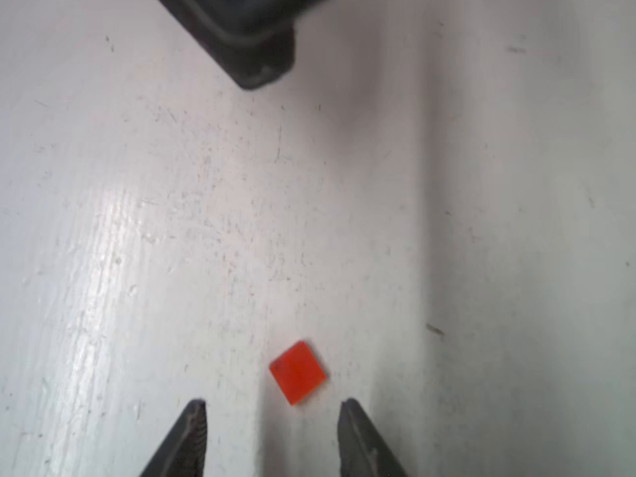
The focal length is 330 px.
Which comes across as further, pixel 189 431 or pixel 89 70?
pixel 89 70

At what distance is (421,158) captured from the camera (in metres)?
0.173

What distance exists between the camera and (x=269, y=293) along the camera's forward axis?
0.141 metres

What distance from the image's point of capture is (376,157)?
0.551 ft

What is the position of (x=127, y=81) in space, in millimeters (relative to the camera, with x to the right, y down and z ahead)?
(-97, -74, 153)

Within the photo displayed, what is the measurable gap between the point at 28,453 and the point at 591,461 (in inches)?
8.57

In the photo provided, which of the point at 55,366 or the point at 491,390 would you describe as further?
the point at 491,390

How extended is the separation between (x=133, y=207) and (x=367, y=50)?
0.145 meters

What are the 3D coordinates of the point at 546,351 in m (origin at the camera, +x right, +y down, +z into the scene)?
(0.097, 0.045, 0.159)

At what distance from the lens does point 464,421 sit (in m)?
0.144

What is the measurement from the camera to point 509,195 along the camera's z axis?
17.6 cm

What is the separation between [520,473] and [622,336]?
76 millimetres

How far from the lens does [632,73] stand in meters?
0.213

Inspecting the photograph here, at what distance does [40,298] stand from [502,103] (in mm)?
240

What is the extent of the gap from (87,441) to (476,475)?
5.87 inches

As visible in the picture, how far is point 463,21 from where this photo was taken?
202mm

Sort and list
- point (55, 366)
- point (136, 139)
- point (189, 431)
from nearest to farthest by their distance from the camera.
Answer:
point (189, 431), point (55, 366), point (136, 139)

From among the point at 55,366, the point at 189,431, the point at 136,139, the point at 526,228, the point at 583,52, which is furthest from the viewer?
the point at 583,52

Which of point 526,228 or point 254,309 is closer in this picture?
point 254,309

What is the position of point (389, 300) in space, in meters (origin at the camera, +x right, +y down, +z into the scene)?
(0.030, 0.025, 0.151)

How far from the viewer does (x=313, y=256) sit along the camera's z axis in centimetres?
14.9

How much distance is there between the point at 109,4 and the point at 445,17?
0.190 metres

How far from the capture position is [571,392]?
0.513 feet
